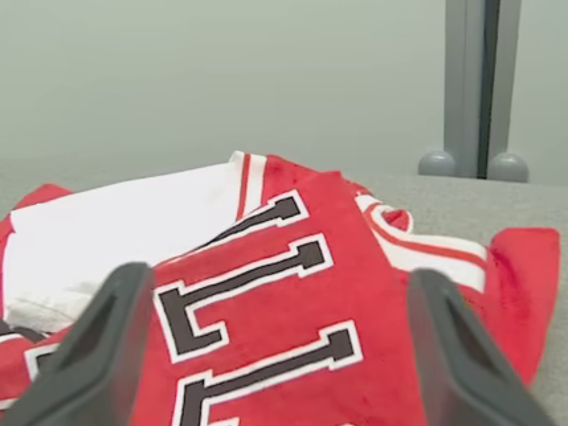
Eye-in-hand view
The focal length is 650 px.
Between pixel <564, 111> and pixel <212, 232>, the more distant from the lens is pixel <564, 111>.
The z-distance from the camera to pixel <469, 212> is 35.7 cm.
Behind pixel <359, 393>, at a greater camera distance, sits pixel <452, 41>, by 43.7 cm.
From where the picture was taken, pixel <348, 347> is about 19.0 cm away.
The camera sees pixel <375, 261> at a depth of 20.7 cm.
